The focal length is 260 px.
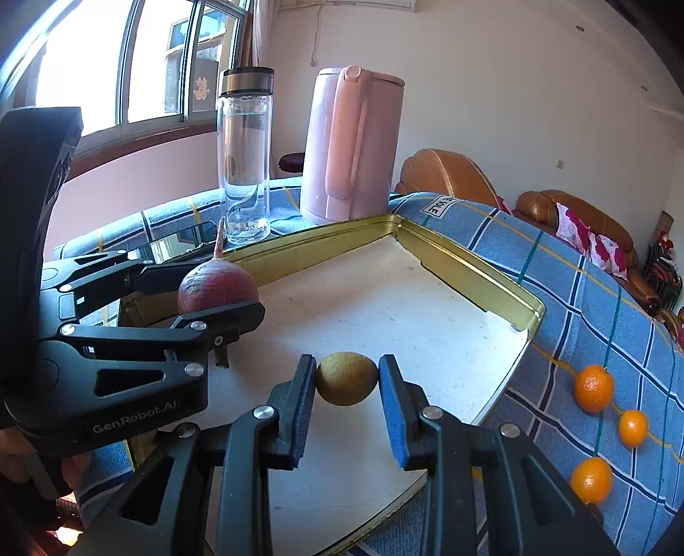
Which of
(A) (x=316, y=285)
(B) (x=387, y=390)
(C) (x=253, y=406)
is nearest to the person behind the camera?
(B) (x=387, y=390)

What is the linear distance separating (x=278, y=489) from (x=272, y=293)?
158 mm

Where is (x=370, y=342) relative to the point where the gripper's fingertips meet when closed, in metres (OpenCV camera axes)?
(0.018, 0.000, 0.065)

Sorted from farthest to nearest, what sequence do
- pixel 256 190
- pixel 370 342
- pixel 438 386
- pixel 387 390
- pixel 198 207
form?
pixel 198 207 > pixel 256 190 > pixel 370 342 > pixel 438 386 > pixel 387 390

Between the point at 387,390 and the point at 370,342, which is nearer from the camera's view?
the point at 387,390

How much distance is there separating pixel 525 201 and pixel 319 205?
2.468 meters

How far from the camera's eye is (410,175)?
1.614 m

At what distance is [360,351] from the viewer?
0.185 meters

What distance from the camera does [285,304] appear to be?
0.214 metres

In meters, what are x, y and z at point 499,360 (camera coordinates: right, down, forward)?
(0.127, 0.055, 0.185)

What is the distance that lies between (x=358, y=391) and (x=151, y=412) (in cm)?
8.2

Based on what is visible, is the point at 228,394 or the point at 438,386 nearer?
the point at 228,394

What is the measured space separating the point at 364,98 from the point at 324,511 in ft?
1.113

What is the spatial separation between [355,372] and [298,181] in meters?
0.426

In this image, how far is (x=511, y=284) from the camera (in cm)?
20.1

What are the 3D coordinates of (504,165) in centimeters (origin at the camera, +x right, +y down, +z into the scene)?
(150.5, -121.6, 193.2)

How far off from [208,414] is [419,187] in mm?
1581

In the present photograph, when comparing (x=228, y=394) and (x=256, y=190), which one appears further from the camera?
(x=256, y=190)

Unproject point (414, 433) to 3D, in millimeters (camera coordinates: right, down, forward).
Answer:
(20, 41, 68)

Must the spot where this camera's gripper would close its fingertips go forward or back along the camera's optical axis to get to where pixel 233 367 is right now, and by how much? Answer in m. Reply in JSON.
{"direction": "forward", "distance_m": 0.030}

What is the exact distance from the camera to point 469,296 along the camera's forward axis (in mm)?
243

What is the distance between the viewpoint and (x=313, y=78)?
67.33 inches

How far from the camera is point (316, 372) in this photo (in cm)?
11.3

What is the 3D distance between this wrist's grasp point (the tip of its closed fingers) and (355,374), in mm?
22

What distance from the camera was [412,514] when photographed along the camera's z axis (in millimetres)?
100

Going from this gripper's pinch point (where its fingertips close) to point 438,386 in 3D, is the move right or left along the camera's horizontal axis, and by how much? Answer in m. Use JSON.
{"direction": "right", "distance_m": 0.063}

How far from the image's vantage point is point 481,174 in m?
1.092
